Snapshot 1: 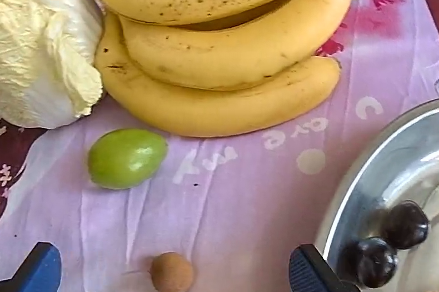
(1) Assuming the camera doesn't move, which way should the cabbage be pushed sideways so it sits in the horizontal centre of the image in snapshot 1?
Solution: right
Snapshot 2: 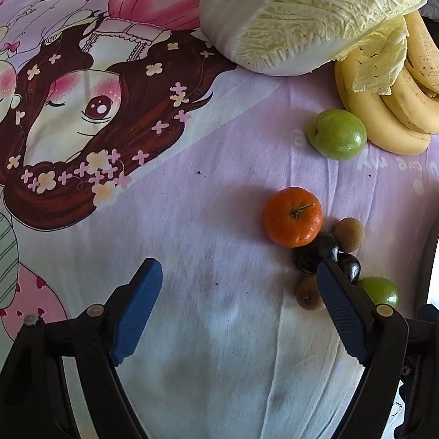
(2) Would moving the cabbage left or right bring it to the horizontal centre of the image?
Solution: left
